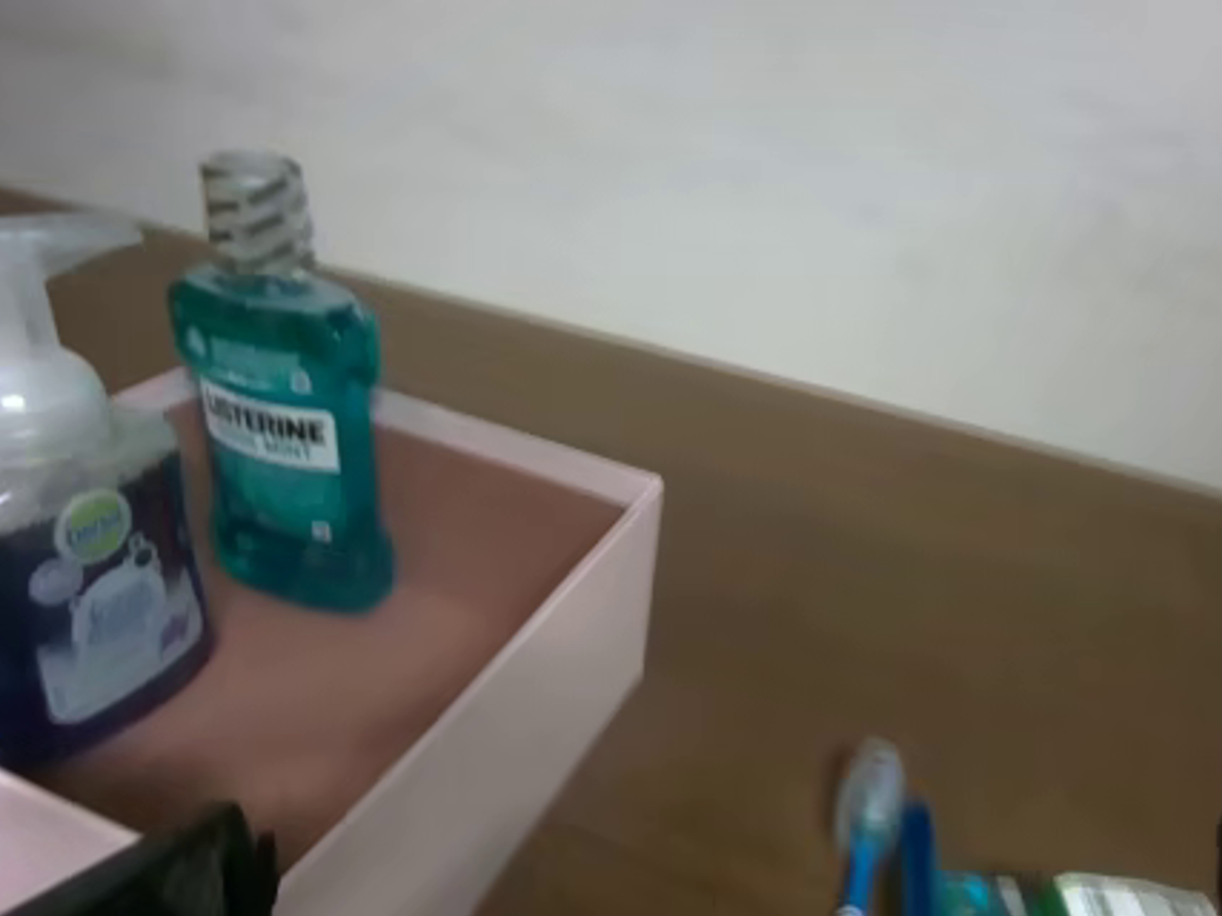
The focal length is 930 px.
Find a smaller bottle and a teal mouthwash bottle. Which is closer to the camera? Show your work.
Smaller bottle: at (30, 510), depth ~ 26.4 cm
Teal mouthwash bottle: at (270, 327), depth ~ 31.5 cm
Compare the depths: 26.4 < 31.5
Closer: smaller bottle
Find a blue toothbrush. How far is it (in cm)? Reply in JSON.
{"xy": [868, 805], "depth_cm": 31.4}
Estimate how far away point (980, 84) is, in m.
0.523
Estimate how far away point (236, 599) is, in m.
0.386
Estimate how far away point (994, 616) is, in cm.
44.9
